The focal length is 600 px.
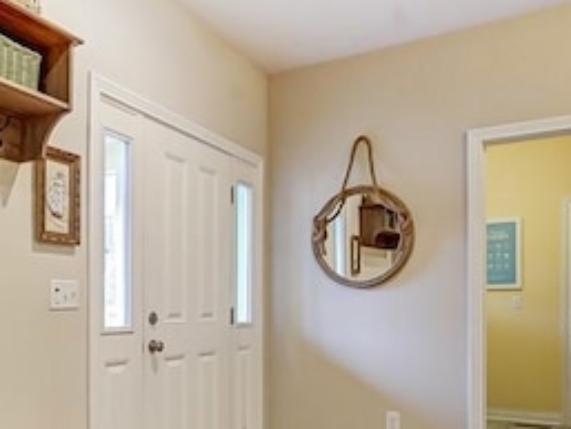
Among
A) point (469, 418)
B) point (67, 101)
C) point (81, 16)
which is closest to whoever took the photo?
point (67, 101)

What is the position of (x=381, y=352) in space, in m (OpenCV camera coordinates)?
(0.55, 0.84, 3.69)

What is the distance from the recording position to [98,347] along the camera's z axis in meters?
2.41

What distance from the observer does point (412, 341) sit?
3.63m

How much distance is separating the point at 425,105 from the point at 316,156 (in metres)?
0.68

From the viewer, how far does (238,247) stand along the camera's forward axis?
3.83 meters

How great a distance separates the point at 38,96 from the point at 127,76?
3.10ft

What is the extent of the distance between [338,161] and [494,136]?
0.86m

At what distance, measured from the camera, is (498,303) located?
6.12 metres

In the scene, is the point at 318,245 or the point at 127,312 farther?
the point at 318,245

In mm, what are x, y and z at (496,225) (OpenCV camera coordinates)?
(1901, 168, 6194)

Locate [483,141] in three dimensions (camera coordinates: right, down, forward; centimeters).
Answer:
(103, -36, 367)

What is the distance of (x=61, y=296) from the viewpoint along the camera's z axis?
223 centimetres

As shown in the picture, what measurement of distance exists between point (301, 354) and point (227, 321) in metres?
0.65

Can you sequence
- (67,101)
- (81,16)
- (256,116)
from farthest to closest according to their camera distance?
(256,116), (81,16), (67,101)

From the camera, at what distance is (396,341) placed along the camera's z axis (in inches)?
144

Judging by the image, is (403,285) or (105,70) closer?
(105,70)

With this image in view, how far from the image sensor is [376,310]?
148 inches

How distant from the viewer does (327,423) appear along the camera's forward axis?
148 inches

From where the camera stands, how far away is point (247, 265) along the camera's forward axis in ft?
12.6

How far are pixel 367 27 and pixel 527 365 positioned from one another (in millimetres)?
3745

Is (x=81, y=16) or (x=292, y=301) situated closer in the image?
(x=81, y=16)

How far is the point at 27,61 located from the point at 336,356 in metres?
2.59
